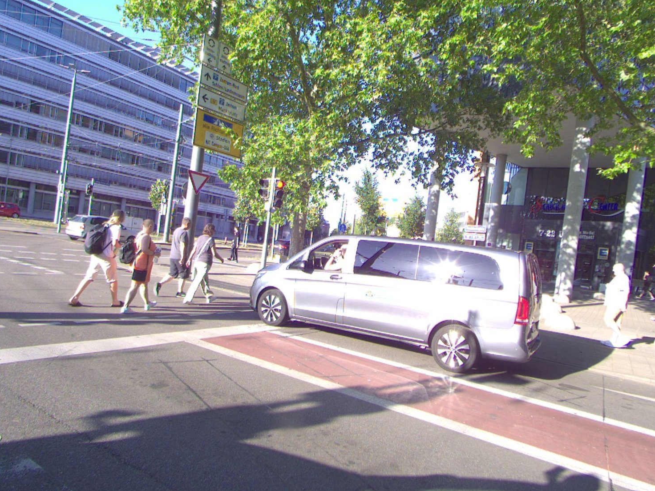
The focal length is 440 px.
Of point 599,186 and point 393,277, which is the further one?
point 599,186

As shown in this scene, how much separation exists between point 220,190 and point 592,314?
6992cm

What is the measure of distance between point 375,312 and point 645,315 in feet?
60.6

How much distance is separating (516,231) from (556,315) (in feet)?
84.5

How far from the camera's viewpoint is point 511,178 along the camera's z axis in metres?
40.2

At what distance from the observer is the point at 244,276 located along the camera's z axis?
15.9m

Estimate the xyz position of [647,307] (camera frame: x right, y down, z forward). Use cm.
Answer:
(1688, 317, 2311)

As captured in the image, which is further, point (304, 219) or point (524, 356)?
point (304, 219)

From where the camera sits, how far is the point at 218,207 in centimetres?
7965

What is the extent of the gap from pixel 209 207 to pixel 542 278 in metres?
75.2

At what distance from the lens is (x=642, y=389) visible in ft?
22.7

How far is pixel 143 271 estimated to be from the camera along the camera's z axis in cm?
759

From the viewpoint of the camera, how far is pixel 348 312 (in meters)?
7.34

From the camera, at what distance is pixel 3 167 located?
51748 millimetres

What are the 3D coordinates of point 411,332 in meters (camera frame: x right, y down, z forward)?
(1.31, 1.30, 6.82)

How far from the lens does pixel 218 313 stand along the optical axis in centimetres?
897

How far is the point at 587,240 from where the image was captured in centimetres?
3156

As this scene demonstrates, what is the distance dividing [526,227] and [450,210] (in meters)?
18.7

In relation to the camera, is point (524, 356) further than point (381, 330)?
No

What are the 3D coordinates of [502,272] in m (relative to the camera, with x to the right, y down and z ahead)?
(2.48, 0.37, 6.21)

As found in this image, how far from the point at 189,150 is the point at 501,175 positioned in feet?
176

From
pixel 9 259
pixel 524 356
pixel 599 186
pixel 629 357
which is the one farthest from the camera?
pixel 599 186

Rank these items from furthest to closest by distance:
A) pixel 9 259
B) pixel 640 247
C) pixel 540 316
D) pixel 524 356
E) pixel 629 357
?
1. pixel 640 247
2. pixel 9 259
3. pixel 629 357
4. pixel 540 316
5. pixel 524 356
